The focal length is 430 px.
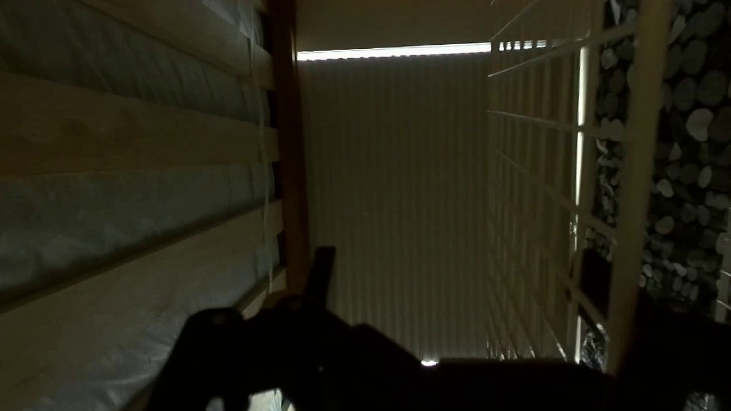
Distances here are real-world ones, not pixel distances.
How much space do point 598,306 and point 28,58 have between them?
39.3 centimetres

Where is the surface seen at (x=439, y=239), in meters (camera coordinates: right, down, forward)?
(0.165, 0.077, 0.952)

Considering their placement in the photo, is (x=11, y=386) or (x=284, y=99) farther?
(x=284, y=99)

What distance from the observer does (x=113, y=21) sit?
41.4 centimetres

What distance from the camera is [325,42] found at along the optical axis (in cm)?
90.6

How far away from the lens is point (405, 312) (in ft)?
3.21

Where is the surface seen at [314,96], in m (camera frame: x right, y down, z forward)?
(-0.112, -0.238, 0.937)

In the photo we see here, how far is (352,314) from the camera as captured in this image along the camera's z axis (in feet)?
3.27

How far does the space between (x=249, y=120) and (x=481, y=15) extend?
50.9cm

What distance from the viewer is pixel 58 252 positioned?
334 mm

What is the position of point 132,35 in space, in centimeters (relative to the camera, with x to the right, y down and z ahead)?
(-24.0, -17.6, 44.5)

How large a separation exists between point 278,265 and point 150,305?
0.50m

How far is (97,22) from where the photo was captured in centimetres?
39.1

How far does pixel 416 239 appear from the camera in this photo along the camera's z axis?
95.6cm

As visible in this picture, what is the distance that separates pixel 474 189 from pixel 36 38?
0.78m

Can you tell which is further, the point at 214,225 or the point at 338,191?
the point at 338,191

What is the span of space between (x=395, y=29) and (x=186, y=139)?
53.3 cm

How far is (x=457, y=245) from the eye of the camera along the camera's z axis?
0.95 meters

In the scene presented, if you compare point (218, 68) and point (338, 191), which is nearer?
point (218, 68)

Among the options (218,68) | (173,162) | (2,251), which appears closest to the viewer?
(2,251)

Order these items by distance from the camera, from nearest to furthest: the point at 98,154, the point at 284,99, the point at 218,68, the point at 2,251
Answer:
the point at 2,251 → the point at 98,154 → the point at 218,68 → the point at 284,99

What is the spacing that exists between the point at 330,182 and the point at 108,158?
23.30 inches

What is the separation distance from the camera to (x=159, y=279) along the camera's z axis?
462mm
